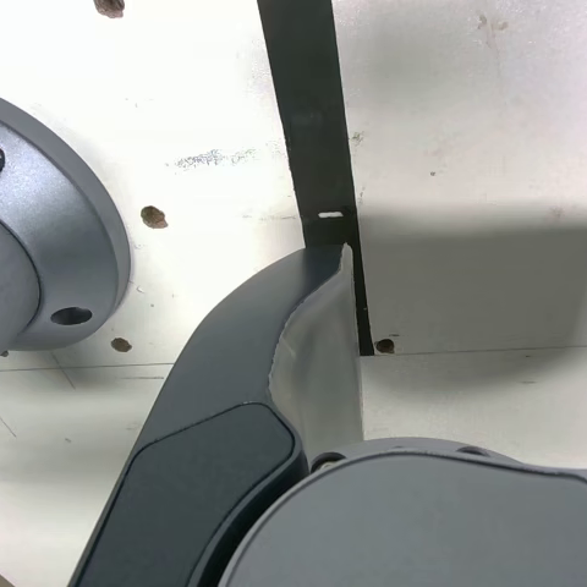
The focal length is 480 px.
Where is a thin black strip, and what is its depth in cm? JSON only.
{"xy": [313, 148], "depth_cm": 15.1}
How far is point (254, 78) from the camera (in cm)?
13.9
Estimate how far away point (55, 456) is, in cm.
26.3
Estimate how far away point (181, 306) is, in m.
0.19
